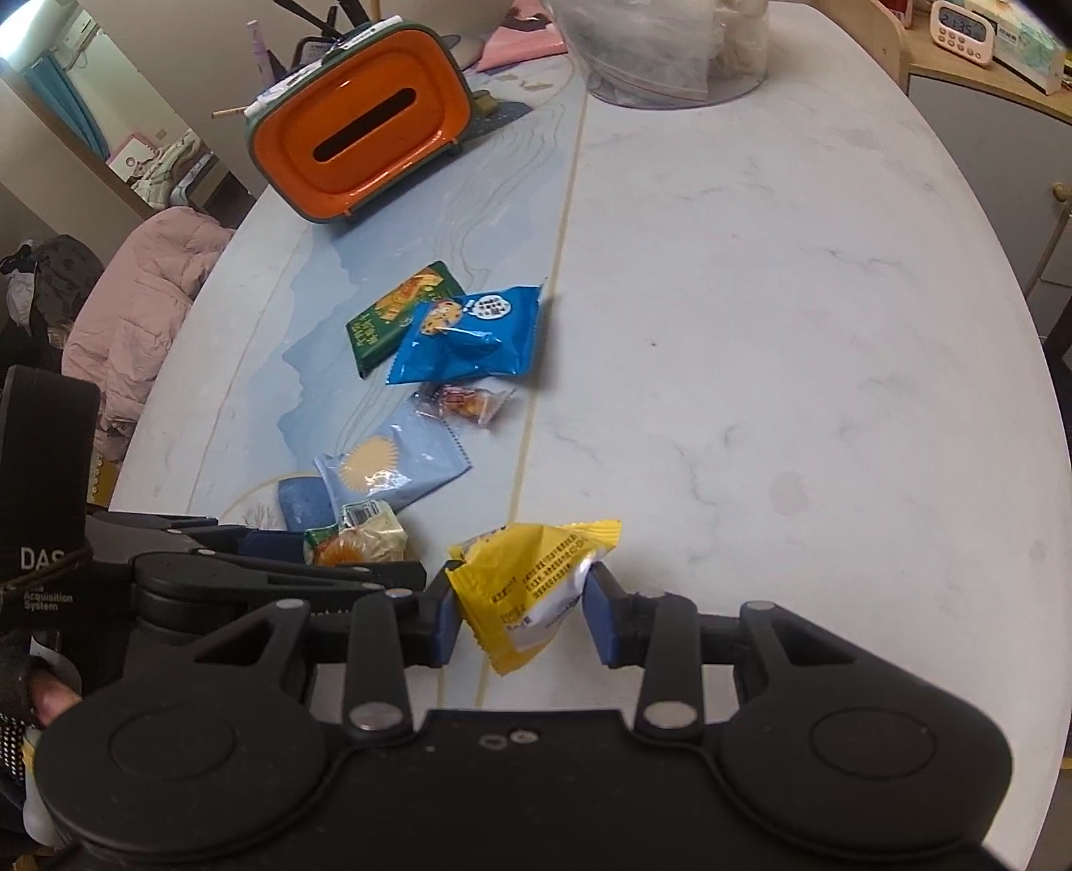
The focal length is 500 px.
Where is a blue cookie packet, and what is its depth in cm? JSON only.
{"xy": [482, 333], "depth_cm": 25.7}
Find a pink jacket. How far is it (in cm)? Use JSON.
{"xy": [128, 325], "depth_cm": 73.5}
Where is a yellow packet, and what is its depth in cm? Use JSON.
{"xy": [519, 581], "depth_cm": 13.5}
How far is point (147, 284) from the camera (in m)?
0.75
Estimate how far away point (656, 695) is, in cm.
6.3
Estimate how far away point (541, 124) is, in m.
0.39
